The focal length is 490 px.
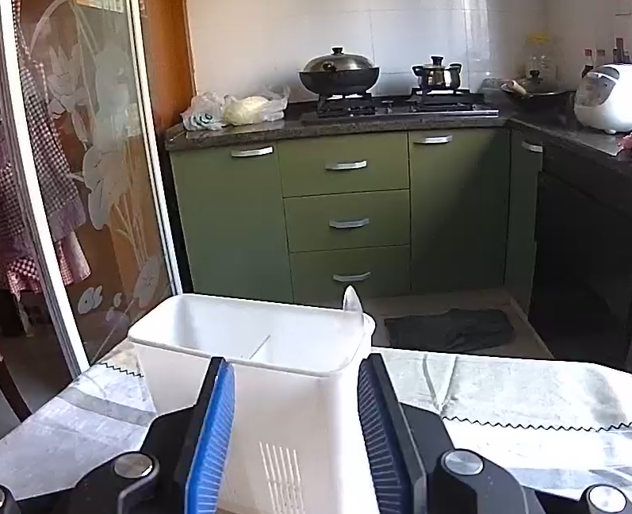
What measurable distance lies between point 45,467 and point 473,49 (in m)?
2.283

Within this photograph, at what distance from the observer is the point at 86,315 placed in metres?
1.077

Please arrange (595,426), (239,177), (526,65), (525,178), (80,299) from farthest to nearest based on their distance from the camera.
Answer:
(526,65)
(239,177)
(525,178)
(80,299)
(595,426)

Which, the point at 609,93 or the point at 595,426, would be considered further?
the point at 609,93

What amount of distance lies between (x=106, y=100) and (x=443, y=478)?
1430 mm

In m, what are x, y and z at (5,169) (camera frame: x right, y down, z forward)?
(-0.779, -0.222, 1.039)

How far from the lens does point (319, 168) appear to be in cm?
173.9

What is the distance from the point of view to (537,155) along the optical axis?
1.464m

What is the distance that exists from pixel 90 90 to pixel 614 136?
150.7 cm

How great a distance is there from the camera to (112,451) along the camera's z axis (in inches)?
15.60

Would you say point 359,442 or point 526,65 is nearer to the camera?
point 359,442

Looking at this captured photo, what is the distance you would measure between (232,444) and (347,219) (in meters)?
1.563

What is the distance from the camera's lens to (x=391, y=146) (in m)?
1.706

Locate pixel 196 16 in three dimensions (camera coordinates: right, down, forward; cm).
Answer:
(-54.0, -111.1, 201.3)

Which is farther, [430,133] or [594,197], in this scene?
[430,133]

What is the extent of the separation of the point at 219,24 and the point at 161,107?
0.611m

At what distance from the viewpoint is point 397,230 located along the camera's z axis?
6.025 ft

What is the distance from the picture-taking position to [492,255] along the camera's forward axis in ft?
6.173

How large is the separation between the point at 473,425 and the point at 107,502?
389mm

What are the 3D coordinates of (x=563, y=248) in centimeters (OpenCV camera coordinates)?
(75.1, -2.5, 135.0)

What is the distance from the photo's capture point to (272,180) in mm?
1756

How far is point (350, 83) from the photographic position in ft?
5.874

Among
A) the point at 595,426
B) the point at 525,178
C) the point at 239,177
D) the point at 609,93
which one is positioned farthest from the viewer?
the point at 239,177
